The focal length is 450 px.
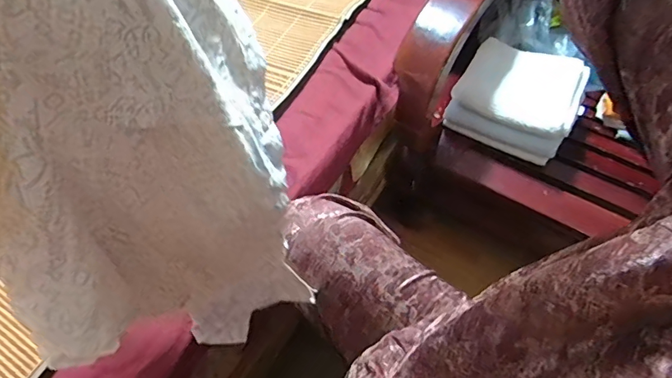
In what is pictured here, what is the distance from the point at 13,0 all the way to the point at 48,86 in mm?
45

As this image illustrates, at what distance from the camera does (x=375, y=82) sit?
71.0 cm

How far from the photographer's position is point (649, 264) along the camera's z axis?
0.188 m

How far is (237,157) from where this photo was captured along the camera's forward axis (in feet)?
1.209

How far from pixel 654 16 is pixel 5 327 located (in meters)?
0.440

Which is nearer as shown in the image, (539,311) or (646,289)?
(646,289)

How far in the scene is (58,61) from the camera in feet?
0.798

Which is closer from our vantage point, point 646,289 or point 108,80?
point 646,289

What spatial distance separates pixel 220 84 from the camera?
355 millimetres

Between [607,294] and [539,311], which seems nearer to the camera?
[607,294]

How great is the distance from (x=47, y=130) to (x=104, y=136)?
0.031 meters

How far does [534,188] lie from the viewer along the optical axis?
73.4cm

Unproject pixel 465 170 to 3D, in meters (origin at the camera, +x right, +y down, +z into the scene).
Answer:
(0.220, -0.032, 0.762)

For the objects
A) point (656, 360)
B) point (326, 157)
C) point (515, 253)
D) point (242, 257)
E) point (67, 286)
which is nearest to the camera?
point (656, 360)

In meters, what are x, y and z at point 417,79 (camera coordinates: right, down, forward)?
(0.118, -0.157, 0.643)

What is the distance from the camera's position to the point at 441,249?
41.66 inches

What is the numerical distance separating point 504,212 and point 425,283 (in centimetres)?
30.2

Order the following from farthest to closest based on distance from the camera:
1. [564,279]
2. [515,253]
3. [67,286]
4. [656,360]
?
[515,253] → [67,286] → [564,279] → [656,360]

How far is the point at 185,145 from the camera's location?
0.326 m

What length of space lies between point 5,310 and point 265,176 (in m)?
0.217

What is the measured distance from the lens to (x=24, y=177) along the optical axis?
0.252m

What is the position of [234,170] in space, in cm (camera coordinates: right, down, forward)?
(-8.4, -1.6, 37.3)

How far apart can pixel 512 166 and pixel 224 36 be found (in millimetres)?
560
